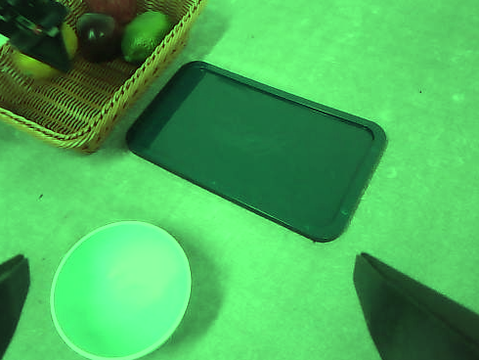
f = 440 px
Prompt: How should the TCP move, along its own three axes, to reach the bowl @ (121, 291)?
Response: Left by 2.7 inches, down by 7.9 inches and forward by 9.9 inches

